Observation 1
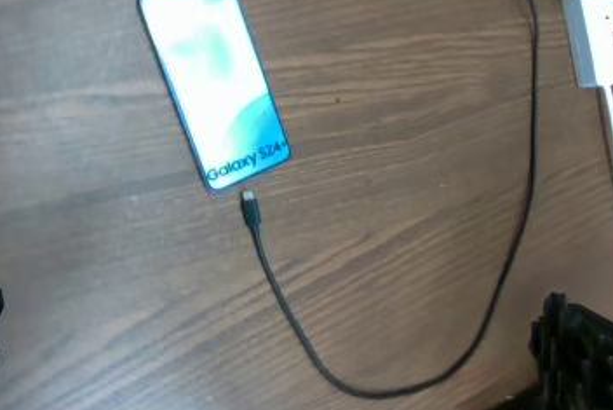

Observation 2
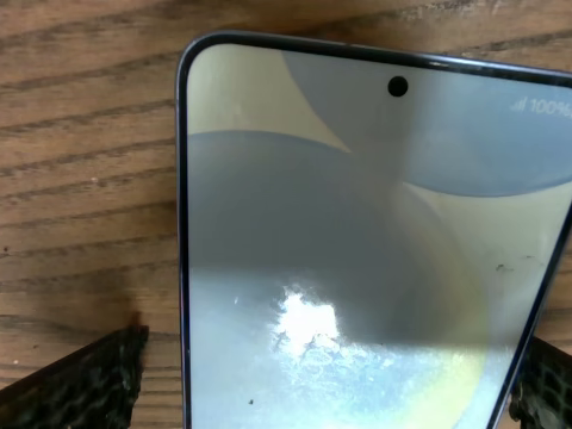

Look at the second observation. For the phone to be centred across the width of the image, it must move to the left.
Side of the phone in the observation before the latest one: left.
